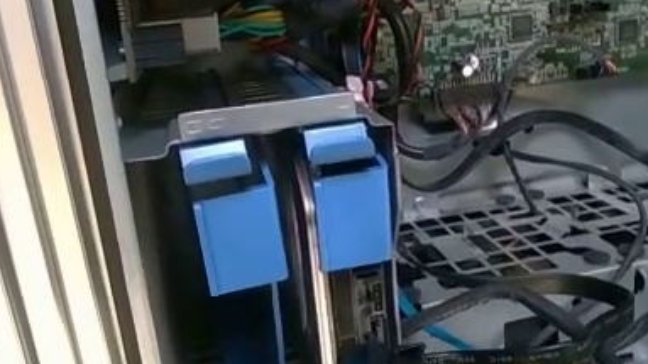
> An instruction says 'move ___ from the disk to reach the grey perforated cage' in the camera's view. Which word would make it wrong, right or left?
left
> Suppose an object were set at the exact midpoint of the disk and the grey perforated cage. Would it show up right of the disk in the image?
yes
